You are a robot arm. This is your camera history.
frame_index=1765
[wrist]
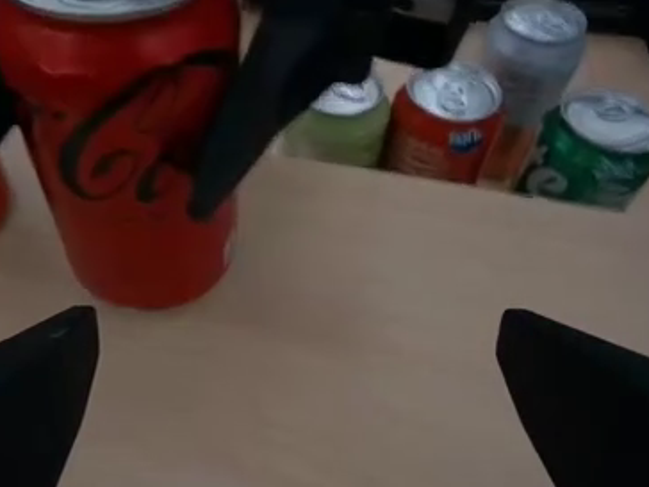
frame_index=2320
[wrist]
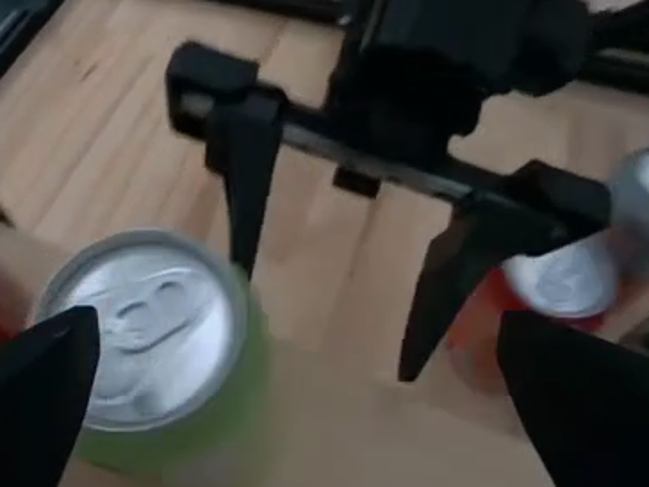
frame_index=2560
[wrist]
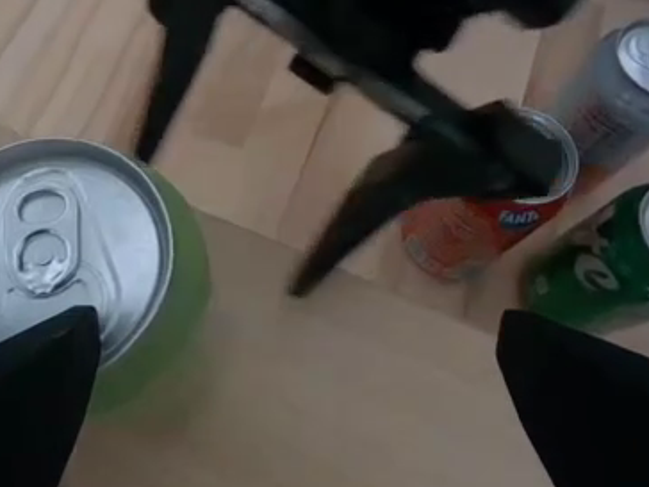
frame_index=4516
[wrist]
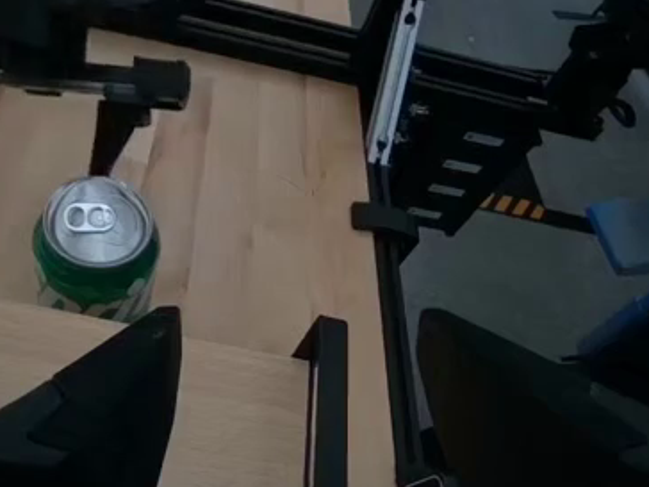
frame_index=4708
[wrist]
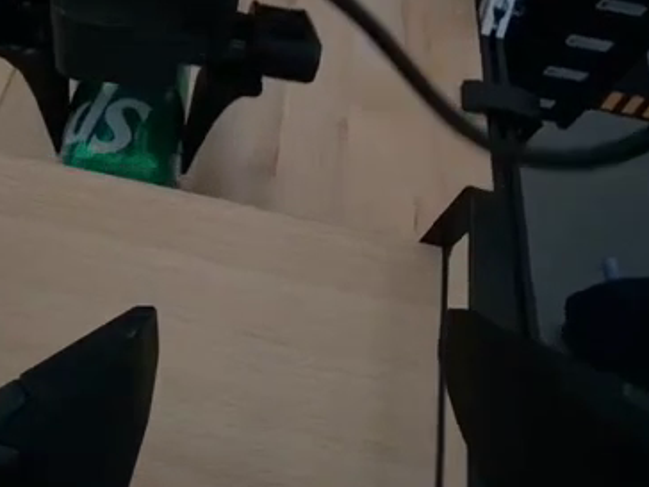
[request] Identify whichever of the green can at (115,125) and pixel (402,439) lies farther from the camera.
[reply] the green can at (115,125)
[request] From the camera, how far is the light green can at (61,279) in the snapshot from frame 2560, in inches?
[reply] 4.2 inches
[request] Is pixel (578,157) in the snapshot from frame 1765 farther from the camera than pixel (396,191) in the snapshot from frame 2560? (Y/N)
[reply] Y
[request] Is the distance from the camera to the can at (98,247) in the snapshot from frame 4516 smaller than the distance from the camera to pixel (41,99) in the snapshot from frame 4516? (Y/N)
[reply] Y
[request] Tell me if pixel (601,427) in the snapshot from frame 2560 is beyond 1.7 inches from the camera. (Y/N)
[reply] Y
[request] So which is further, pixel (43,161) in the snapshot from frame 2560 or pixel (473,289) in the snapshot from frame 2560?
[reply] pixel (473,289) in the snapshot from frame 2560
